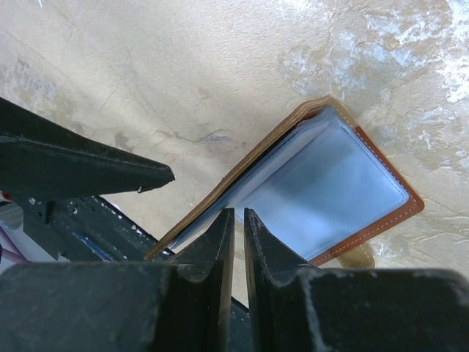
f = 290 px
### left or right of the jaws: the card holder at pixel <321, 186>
My answer: right.

